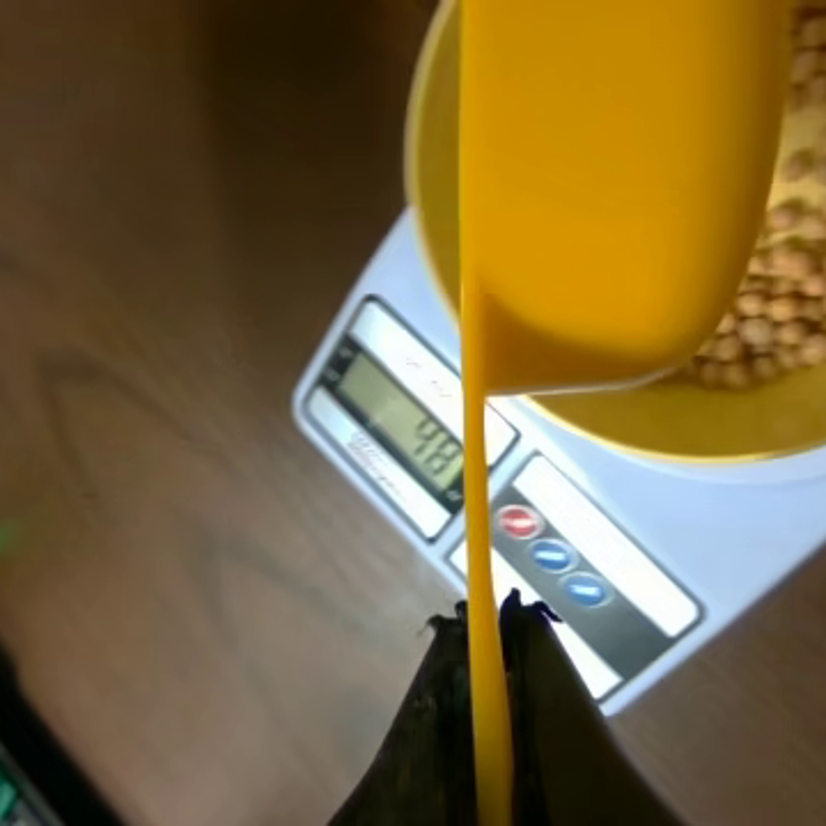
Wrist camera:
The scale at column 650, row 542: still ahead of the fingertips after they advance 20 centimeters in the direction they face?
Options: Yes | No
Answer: No
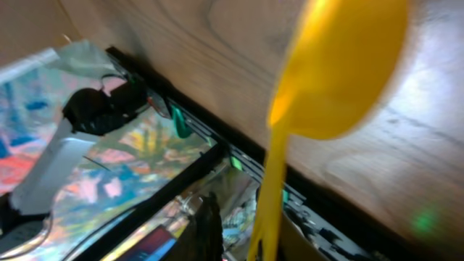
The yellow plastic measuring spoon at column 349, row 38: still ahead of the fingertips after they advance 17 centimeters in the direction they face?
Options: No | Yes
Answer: No
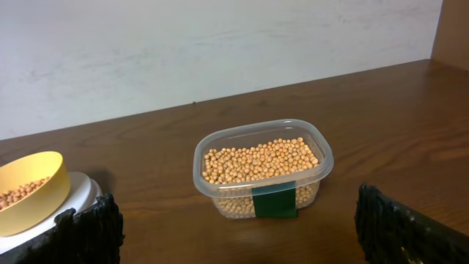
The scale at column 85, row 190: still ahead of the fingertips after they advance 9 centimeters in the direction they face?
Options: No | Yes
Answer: Yes
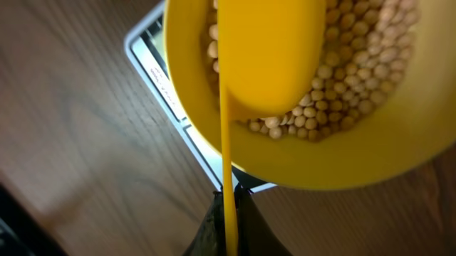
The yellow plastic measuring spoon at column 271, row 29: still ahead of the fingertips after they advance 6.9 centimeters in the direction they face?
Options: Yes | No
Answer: No
